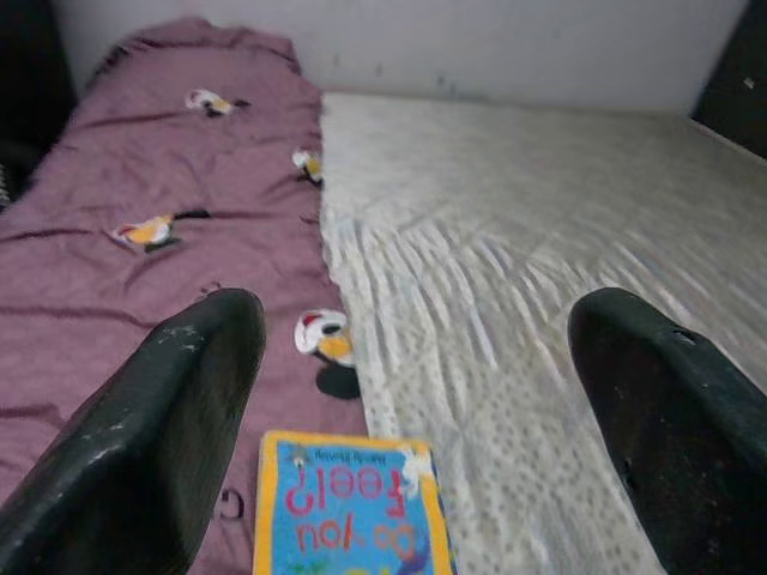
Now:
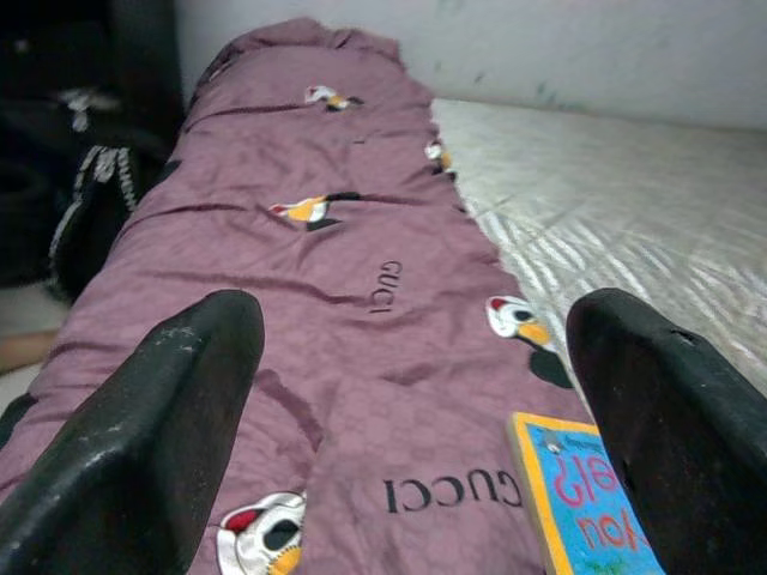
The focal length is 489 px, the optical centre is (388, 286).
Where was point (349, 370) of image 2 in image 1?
hidden
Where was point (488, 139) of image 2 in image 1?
[374, 137]
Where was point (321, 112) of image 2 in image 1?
[201, 118]
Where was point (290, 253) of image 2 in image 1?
[118, 279]
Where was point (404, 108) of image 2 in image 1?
[290, 109]
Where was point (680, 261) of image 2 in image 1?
[518, 261]
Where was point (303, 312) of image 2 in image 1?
[113, 339]
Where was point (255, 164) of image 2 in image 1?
[115, 181]
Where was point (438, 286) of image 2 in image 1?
hidden
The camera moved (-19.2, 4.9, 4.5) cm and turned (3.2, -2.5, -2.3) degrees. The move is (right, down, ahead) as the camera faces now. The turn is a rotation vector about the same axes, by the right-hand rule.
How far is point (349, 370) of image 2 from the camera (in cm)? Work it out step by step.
Match in image 1: hidden, so can't triangulate
Depth: about 41.9 cm
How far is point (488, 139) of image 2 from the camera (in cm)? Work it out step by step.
Match in image 1: (374, 137)
Lens distortion: small
With the camera's turn undone = (374, 137) rotated by (-3.2, 2.5, 2.3) degrees = (401, 166)
Parallax in x = 401 - 488 = -87 px
Pixels from centre = 401 - 388 = 13 px
Depth = (focal length * move right - pixels from centre * move ahead) / parallax = (489 * (-19.2) - 13 * 4.5) / (-87) = (-9388.8 - 58.5) / (-87) = -9447.3 / (-87) = 108.6 cm
